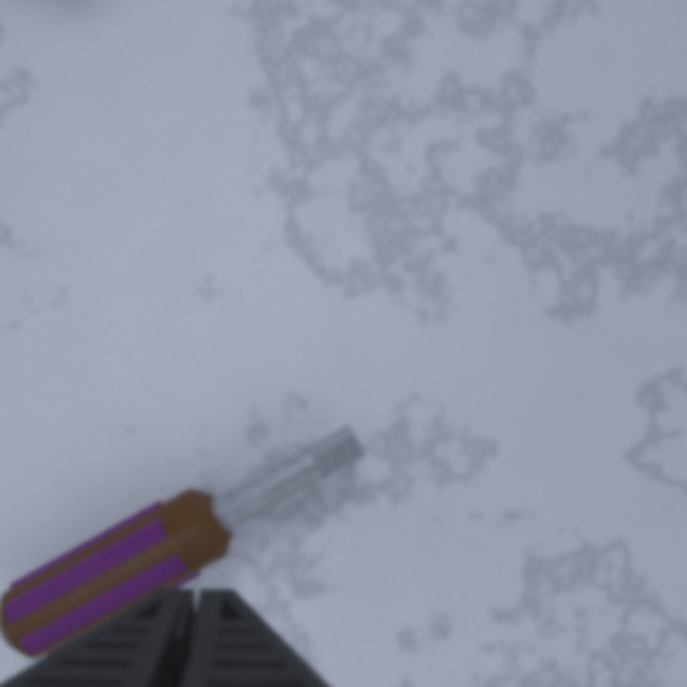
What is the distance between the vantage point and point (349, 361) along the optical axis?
14.7 cm

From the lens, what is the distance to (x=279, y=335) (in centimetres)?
14.5

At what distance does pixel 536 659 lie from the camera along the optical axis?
154 millimetres

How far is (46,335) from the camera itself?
13.9 centimetres

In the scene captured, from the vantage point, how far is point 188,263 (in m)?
0.14

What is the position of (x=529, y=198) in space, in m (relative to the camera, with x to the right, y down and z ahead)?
(0.038, -0.029, 0.149)

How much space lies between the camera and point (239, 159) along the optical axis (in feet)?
0.47

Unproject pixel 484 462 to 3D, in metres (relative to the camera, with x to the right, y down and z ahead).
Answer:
(0.031, 0.027, 0.151)

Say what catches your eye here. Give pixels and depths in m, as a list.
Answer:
- screwdriver [152, 551]: 0.127 m

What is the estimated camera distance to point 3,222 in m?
0.14

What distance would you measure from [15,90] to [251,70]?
0.161 ft

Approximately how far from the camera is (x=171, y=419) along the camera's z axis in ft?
0.47

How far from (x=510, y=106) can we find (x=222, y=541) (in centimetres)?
10.7

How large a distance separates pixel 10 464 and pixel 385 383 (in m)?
0.09
